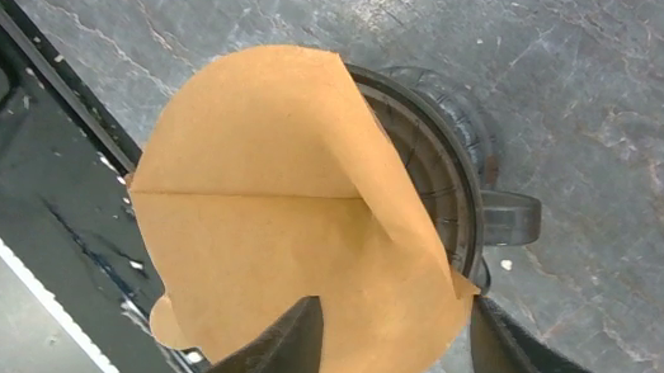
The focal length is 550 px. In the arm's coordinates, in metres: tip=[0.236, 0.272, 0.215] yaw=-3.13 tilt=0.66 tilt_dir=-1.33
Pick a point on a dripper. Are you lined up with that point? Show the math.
Dripper: pixel (443, 156)
Spot straight below the gripper: (402, 297)
Error right in the picture: about 0.009 m
Error up in the picture: about 0.039 m
Picture right, in the arm's axes = (cos(yaw), sin(yaw)) = (cos(-3.13), sin(-3.13)) = (-1.000, -0.012)
Picture up, in the arm's axes = (-sin(yaw), cos(yaw)) = (0.012, -1.000)
Move = error right * picture right + error up * picture up = 0.009 * (-1.000, -0.012) + 0.039 * (0.012, -1.000) = (-0.009, -0.039) m
New position = tip + move = (0.236, 0.272) + (-0.009, -0.039) = (0.227, 0.233) m
Distance to move = sqrt((-0.009)^2 + (-0.039)^2) = 0.040 m
Lined up (within 0.02 m)? 0.040 >= 0.02, so no
